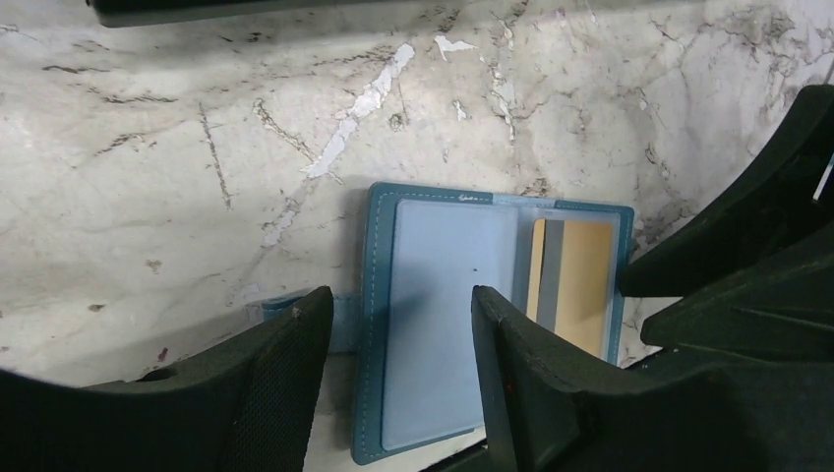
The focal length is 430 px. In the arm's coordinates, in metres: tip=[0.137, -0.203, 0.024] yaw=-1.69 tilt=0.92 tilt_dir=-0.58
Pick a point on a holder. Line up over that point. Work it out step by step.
Holder: pixel (374, 285)
Where the gripper would land: (387, 289)
Offset right in the image ~ -0.005 m
Offset up in the image ~ 0.002 m
Image right, in the arm's axes = (cos(yaw), sin(yaw)) = (cos(-1.69), sin(-1.69)) = (-0.119, -0.993)
Image up, in the arm's axes = (-sin(yaw), cos(yaw)) = (0.993, -0.119)
Move = offset right * image right + offset up * image up = -0.005 * (-0.119, -0.993) + 0.002 * (0.993, -0.119) = (0.003, 0.005) m
New position = tip + move = (0.137, -0.203) + (0.003, 0.005) = (0.140, -0.198) m
Distance to move = sqrt(0.003**2 + 0.005**2) = 0.006 m
Already lined up (within 0.02 m)? 0.006 < 0.02, so yes
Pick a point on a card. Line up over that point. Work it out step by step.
Card: pixel (585, 285)
Where the gripper would land: (387, 289)
Offset right in the image ~ 0.109 m
Offset up in the image ~ -0.008 m
Image right, in the arm's axes = (cos(yaw), sin(yaw)) = (cos(-1.69), sin(-1.69)) = (-0.119, -0.993)
Image up, in the arm's axes = (-sin(yaw), cos(yaw)) = (0.993, -0.119)
Move = offset right * image right + offset up * image up = 0.109 * (-0.119, -0.993) + (-0.008) * (0.993, -0.119) = (-0.021, -0.107) m
New position = tip + move = (0.137, -0.203) + (-0.021, -0.107) = (0.116, -0.310) m
Distance to move = sqrt((-0.021)**2 + (-0.107)**2) = 0.109 m
Already lined up (within 0.02 m)? 0.109 >= 0.02, so no
